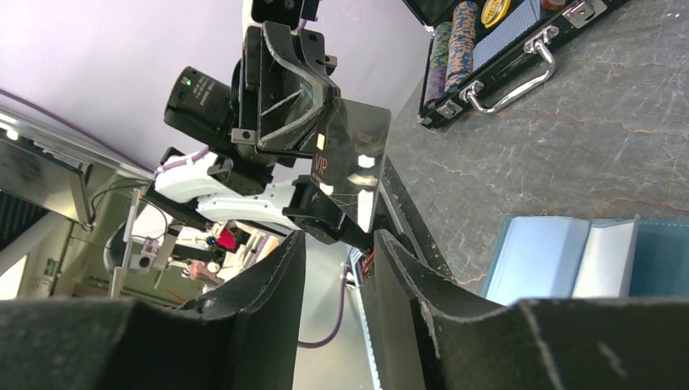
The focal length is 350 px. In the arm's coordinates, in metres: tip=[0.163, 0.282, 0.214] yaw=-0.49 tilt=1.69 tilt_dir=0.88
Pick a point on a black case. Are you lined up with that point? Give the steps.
Black case: at (556, 26)
Where the gripper would land, going straight down: (616, 364)
Error right in the picture ~ 0.140 m (as if seen from straight overhead; perspective puts the point's pixel left of the landing spot)
Error up in the picture ~ 0.271 m
Picture right, in the arm's axes = (cos(yaw), sin(yaw)) = (cos(-0.49), sin(-0.49)) = (0.882, -0.471)
Picture up, in the arm's axes = (-sin(yaw), cos(yaw)) = (0.471, 0.882)
Move = error right * picture right + error up * picture up = 0.140 * (0.882, -0.471) + 0.271 * (0.471, 0.882) = (0.251, 0.173) m
New position = tip + move = (0.163, 0.282) + (0.251, 0.173) = (0.414, 0.455) m
Length of the move = sqrt(0.251**2 + 0.173**2) = 0.305 m
Lined up (within 0.02 m)? 0.305 >= 0.02, so no
